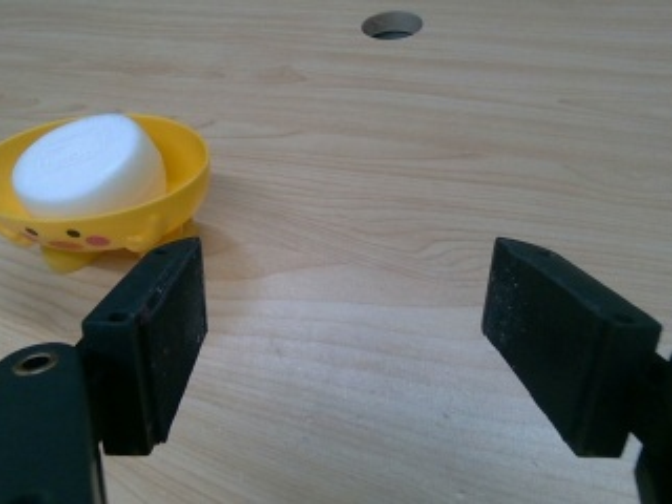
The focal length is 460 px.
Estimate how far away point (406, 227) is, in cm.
23.8
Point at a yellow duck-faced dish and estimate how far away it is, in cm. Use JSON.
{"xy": [120, 229], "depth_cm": 19.7}
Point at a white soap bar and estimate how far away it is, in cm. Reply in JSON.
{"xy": [89, 162], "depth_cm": 20.3}
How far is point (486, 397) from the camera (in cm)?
17.9
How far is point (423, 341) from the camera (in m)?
0.197
